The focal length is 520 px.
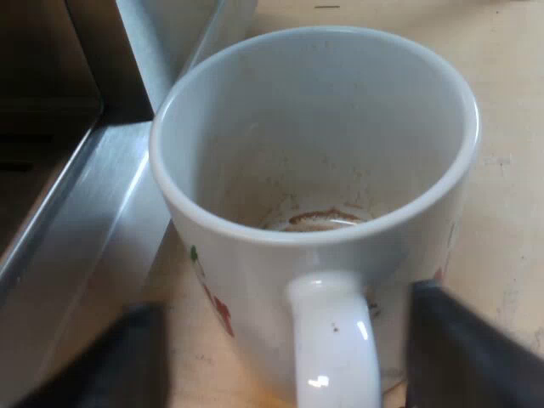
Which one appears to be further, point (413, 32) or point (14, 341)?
point (413, 32)

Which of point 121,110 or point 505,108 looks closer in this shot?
point 121,110

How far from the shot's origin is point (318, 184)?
20.0 cm

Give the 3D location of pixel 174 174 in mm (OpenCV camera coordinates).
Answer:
(-27, -10, 134)

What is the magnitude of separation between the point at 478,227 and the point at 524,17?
17.1 cm

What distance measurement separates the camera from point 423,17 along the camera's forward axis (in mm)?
330

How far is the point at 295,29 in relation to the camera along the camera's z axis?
0.158 m

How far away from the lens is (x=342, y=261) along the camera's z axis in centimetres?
11.4

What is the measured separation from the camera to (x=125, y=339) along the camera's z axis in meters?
0.101

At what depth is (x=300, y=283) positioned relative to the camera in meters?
0.118

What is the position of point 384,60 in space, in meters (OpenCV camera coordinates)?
(0.031, -0.045, 0.153)

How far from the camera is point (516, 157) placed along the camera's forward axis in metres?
0.245

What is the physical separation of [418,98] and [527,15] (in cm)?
22.1

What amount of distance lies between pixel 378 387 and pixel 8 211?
0.441 feet

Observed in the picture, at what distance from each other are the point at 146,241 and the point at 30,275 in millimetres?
43

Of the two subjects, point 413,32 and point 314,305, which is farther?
point 413,32

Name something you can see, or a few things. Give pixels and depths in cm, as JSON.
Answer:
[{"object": "mug", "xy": [314, 153], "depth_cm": 18.7}]

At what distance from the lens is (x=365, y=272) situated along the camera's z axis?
11.9 cm
